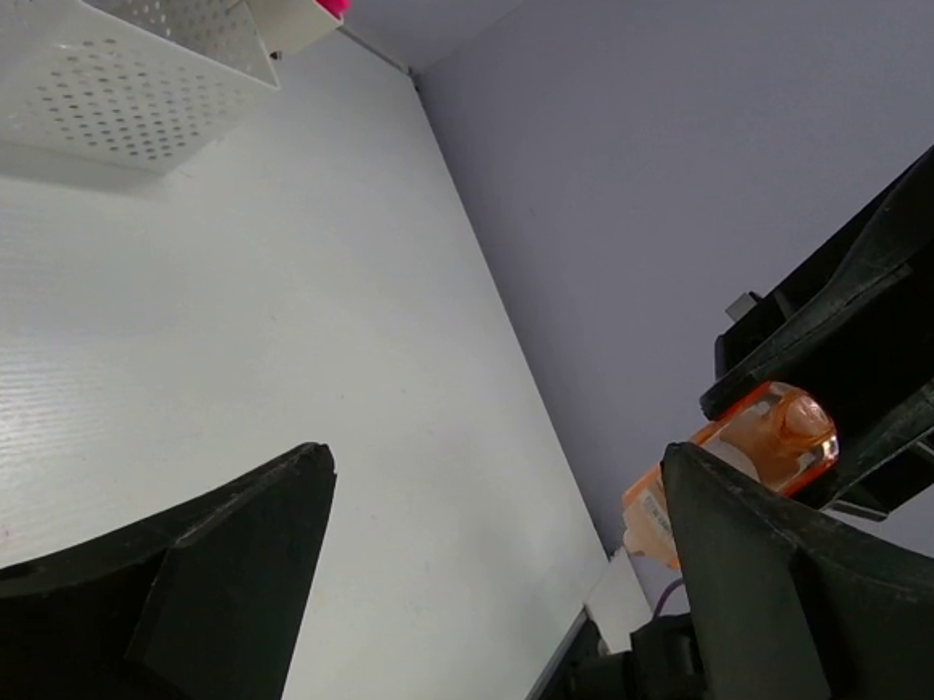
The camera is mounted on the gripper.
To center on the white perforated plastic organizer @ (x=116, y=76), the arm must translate left.
